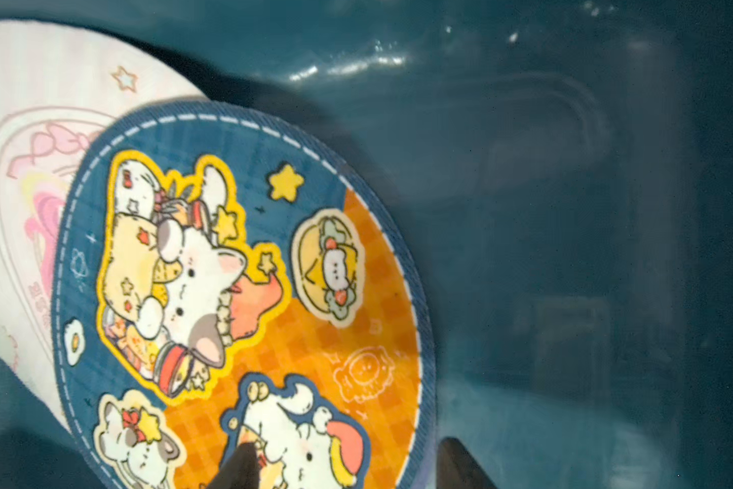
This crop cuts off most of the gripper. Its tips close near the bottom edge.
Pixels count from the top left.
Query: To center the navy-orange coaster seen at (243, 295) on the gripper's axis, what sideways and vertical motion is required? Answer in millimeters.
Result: 38 millimeters to the left / 23 millimeters up.
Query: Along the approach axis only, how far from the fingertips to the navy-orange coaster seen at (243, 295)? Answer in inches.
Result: 1.8 inches.
